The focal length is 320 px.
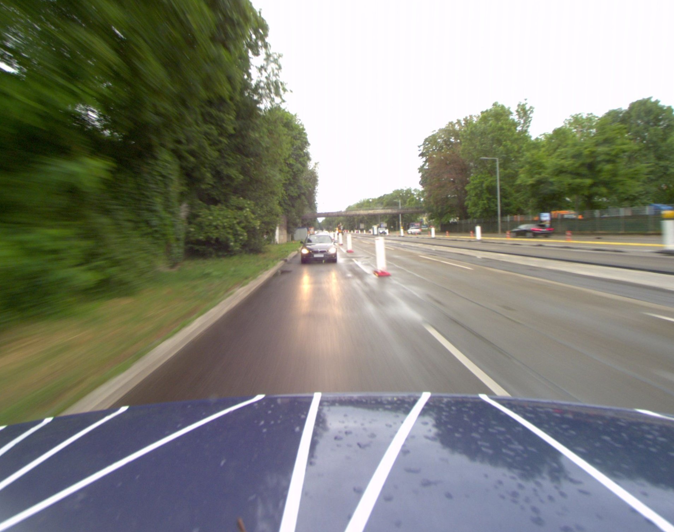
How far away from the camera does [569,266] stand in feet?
34.1

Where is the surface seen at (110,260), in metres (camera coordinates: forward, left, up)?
(6.96, 5.12, 0.14)

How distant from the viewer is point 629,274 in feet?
28.8

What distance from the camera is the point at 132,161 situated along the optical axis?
31.3 feet

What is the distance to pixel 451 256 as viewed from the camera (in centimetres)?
1456

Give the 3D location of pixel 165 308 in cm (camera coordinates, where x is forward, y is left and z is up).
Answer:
(625, 341, -81)

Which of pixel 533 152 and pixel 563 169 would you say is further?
pixel 533 152

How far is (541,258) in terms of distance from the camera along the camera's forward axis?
1271cm

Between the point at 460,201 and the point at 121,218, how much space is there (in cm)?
6527

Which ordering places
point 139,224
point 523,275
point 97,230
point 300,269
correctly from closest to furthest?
point 97,230 < point 523,275 < point 139,224 < point 300,269

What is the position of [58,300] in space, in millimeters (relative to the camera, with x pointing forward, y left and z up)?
(5449, 4905, -590)

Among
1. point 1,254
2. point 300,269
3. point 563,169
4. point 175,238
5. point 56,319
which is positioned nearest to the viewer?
point 1,254

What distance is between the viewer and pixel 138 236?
31.5ft

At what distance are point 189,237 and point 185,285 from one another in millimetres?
5991

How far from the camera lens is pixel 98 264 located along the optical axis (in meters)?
6.83

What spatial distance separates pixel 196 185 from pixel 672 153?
77223 mm

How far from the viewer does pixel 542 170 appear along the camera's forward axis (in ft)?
130

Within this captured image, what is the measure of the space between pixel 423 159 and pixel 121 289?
252ft

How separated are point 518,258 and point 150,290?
12.9m

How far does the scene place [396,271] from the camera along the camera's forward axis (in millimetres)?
10482

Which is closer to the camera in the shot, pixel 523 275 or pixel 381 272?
pixel 523 275

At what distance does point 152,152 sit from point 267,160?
9673 millimetres

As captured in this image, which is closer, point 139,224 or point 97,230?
point 97,230
